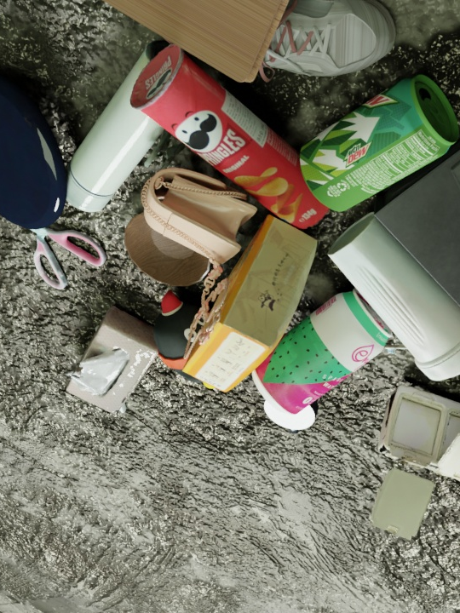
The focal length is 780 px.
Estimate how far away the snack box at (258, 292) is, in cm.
90.8
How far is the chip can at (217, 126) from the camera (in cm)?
80.1
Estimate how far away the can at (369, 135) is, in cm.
78.2
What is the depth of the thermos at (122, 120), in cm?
87.8
